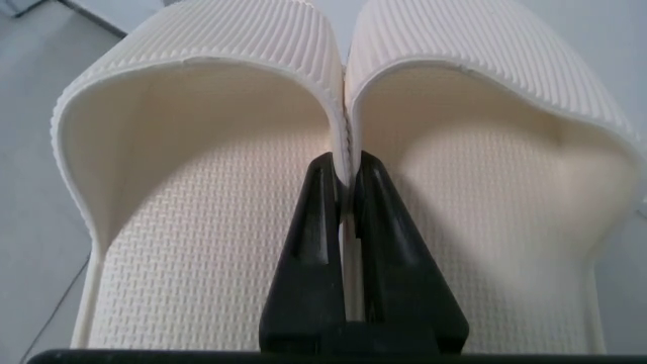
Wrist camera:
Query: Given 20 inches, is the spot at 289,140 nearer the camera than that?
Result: Yes
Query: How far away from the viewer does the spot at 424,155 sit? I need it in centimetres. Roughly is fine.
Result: 21
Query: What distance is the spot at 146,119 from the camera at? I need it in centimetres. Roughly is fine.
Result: 22
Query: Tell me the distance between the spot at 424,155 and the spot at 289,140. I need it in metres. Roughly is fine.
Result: 0.09
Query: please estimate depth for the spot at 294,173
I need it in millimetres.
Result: 222
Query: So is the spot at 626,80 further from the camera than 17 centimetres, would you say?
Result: Yes
